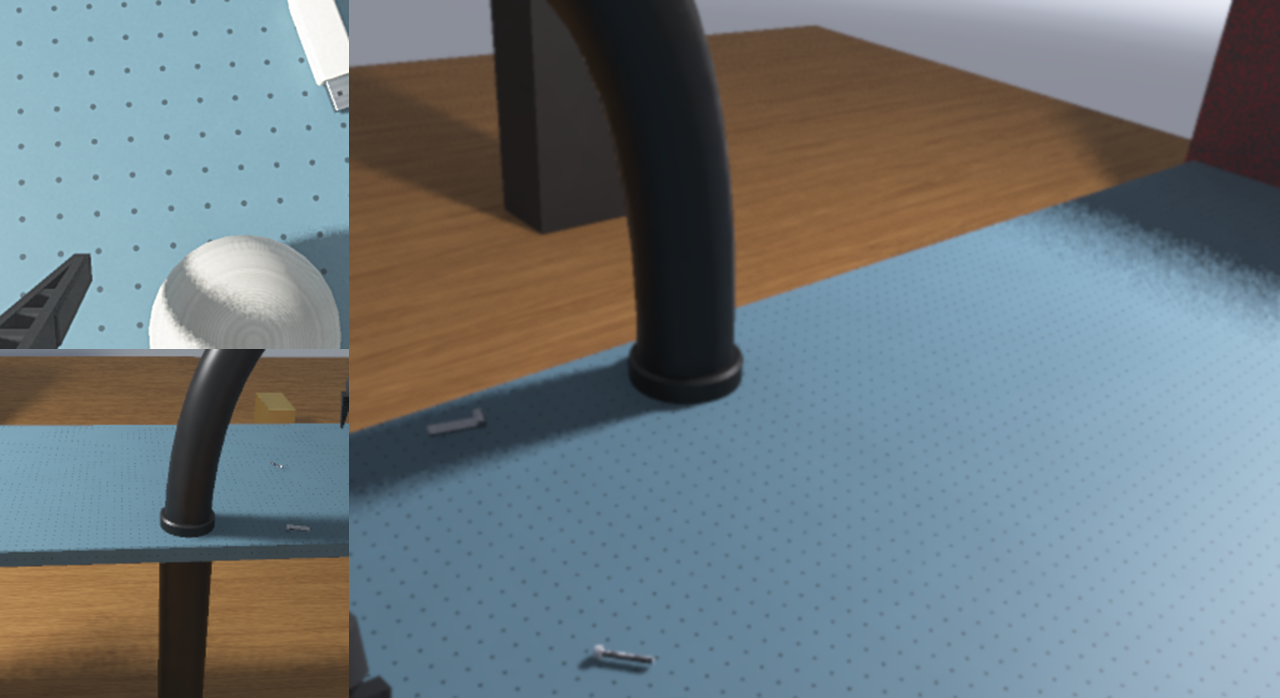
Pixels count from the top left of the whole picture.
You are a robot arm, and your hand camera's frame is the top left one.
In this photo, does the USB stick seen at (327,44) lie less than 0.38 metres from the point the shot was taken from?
Yes.
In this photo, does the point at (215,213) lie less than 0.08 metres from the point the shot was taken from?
No.
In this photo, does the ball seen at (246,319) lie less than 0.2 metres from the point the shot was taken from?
Yes.
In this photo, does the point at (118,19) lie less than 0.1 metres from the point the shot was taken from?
No.
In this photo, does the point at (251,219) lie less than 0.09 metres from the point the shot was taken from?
No.
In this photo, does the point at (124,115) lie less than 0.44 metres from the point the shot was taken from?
Yes.
